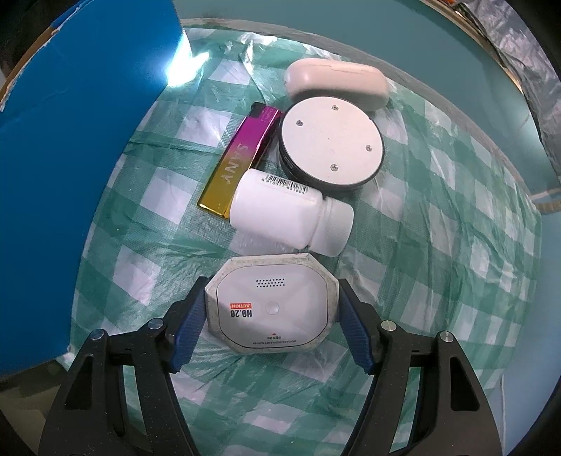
Query: Which side of the pink-gold lighter, right or left as the camera sees it, would you poke so that it slides farther from the round white disc?
Result: Right.
Query: If this photo were turned upside down, which would then appear lower in it: the round white disc or the white pill bottle at pixel (284, 214)?
Result: The round white disc.
Query: If a strip of tape covers one side edge of the picture far enough to hide the pink-gold lighter but not the round white disc, which edge is it on: left or right?
Result: Left.
